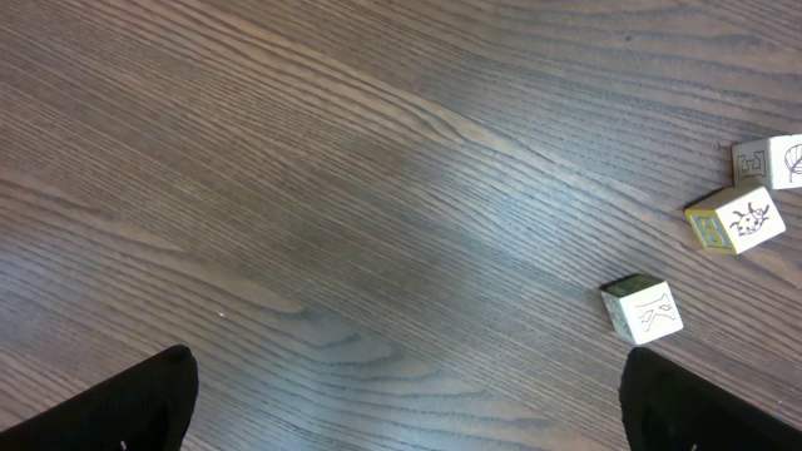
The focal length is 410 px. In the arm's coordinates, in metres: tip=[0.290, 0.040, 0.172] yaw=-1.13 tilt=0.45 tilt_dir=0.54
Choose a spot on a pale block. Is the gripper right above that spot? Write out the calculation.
Pale block: at (767, 158)
Spot straight below the gripper: (412, 273)
Gap right in the image: about 0.206 m
Gap up in the image: about 0.075 m
Image right, in the arm's axes = (cos(yaw), sin(yaw)) = (cos(-1.13), sin(-1.13)) = (0.427, -0.904)
Image up, in the arm's axes = (-sin(yaw), cos(yaw)) = (0.904, 0.427)
Move = gap right * image right + gap up * image up = 0.206 * (0.427, -0.904) + 0.075 * (0.904, 0.427) = (0.156, -0.154) m
Goal = tip + move = (0.290, 0.040) + (0.156, -0.154) = (0.446, -0.114) m
Distance to move = sqrt(0.156^2 + (-0.154)^2) = 0.219 m
Lined up (within 0.02 m)? 0.219 >= 0.02, so no
